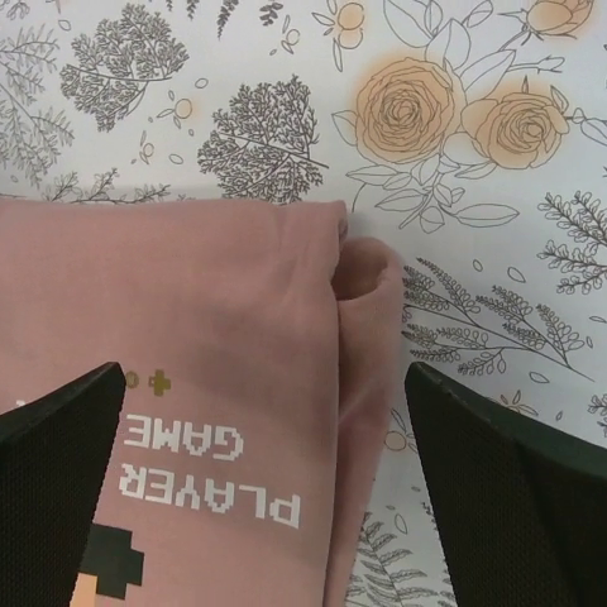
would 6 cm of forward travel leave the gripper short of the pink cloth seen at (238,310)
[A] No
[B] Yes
[A] No
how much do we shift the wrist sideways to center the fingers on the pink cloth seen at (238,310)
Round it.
1 cm to the left
